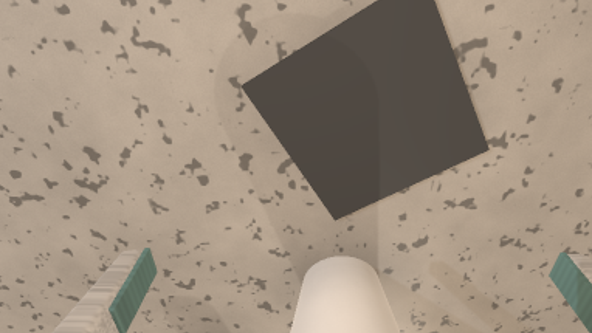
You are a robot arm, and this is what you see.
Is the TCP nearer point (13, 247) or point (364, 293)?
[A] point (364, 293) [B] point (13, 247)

[A] point (364, 293)

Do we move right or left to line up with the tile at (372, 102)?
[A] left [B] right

[B] right

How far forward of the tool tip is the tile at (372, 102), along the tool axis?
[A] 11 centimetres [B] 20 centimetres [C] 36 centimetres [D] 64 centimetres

[A] 11 centimetres

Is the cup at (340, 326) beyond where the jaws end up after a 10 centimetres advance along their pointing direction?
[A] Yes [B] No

[B] No

